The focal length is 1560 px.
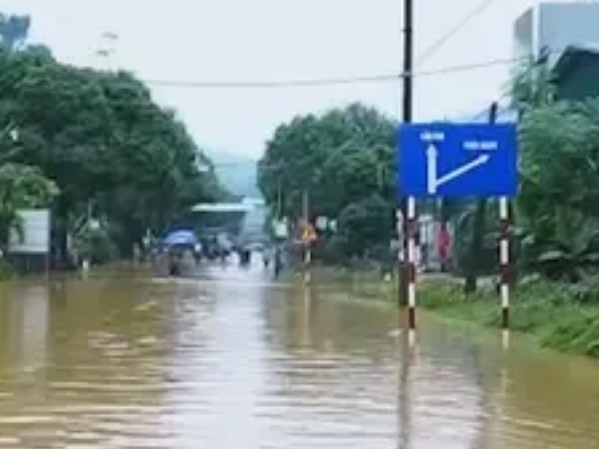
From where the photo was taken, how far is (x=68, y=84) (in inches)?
1974

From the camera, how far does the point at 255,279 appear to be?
54383mm

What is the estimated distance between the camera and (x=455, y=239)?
135 feet

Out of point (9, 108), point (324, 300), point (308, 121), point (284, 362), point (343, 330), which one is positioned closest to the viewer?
point (284, 362)

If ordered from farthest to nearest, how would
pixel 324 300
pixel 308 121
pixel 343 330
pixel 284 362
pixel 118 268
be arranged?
pixel 308 121 > pixel 118 268 > pixel 324 300 > pixel 343 330 > pixel 284 362

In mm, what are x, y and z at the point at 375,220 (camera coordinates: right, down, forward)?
(3119, -159, 64631)

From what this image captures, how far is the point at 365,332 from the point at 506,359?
4462 millimetres

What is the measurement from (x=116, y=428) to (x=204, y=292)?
27105 millimetres

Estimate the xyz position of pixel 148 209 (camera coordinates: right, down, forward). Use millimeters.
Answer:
(-6261, -611, 64244)

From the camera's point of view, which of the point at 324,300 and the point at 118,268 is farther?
the point at 118,268

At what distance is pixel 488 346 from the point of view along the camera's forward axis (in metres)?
19.2

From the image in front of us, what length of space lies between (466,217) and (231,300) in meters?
8.20

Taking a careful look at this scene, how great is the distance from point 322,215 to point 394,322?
50.8 metres

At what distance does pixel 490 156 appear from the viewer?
23690 mm

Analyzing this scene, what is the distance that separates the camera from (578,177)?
27.2 metres

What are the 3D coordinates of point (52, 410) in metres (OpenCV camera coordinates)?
(-1.73, 1.30, 10.75)

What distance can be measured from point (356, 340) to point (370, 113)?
195 ft

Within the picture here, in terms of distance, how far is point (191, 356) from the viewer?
15918 millimetres

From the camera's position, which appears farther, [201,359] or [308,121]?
[308,121]

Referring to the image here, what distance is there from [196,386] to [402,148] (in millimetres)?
11882

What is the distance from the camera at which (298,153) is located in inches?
3099

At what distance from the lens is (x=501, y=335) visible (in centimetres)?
2117

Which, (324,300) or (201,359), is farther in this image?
(324,300)
